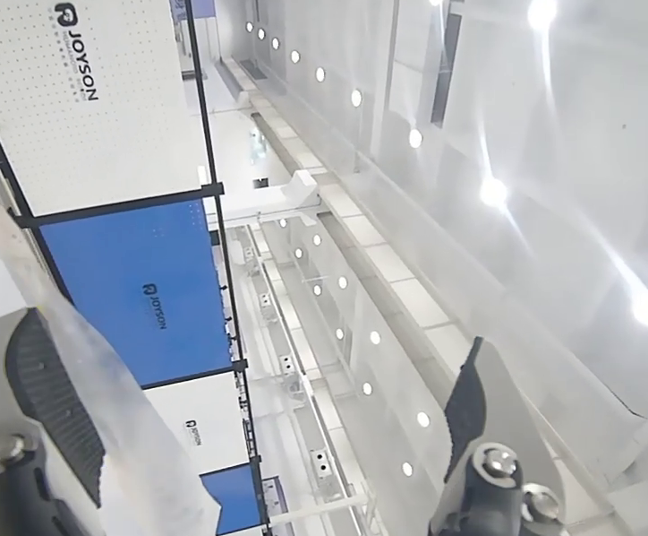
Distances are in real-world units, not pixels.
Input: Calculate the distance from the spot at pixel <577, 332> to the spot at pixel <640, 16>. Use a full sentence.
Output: Measured in 3D, the distance from the spot at pixel <577, 332> to the spot at pixel <640, 16> is 16.0 feet.
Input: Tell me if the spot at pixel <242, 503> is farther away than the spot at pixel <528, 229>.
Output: no
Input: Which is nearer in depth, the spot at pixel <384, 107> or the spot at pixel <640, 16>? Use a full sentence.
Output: In the depth comparison of the spot at pixel <384, 107> and the spot at pixel <640, 16>, the closer one is the spot at pixel <640, 16>.
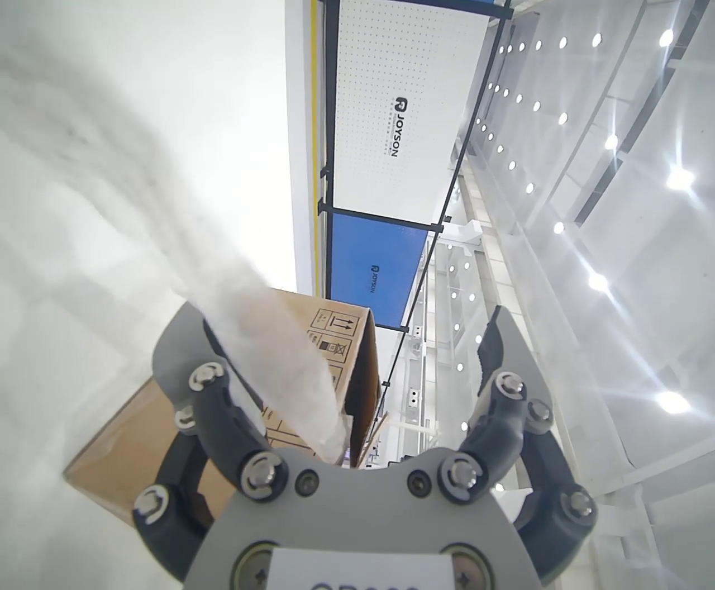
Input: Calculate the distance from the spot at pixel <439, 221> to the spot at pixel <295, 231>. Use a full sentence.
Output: Measured in 3D, the distance from the spot at pixel <439, 221> to the spot at pixel <295, 231> is 4.2 feet.
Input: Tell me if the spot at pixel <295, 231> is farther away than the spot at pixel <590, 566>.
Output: no
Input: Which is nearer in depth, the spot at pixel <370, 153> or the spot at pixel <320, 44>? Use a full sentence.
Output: In the depth comparison of the spot at pixel <370, 153> and the spot at pixel <320, 44>, the closer one is the spot at pixel <320, 44>.
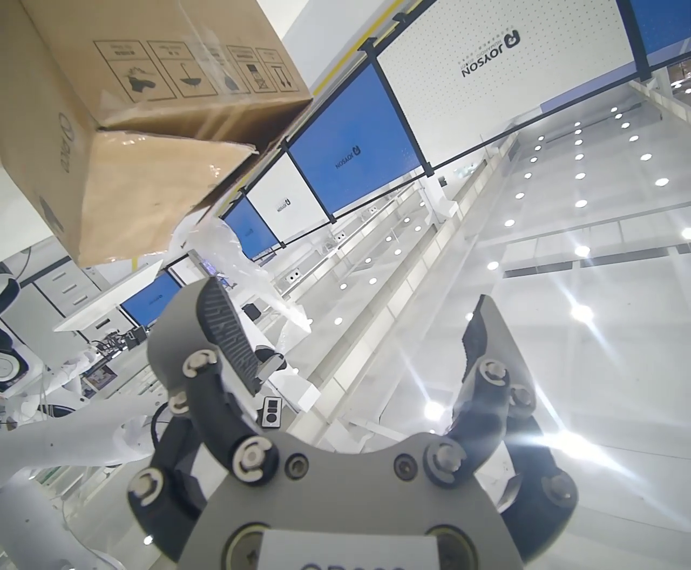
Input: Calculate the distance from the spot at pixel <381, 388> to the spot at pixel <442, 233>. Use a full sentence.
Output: Measured in 3D, the distance from the spot at pixel <381, 388> to the spot at pixel <442, 233> is 22.1 feet.
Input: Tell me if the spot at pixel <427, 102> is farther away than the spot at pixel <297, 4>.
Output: yes
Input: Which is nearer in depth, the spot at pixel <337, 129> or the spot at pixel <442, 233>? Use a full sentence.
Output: In the depth comparison of the spot at pixel <337, 129> and the spot at pixel <442, 233>, the closer one is the spot at pixel <337, 129>.
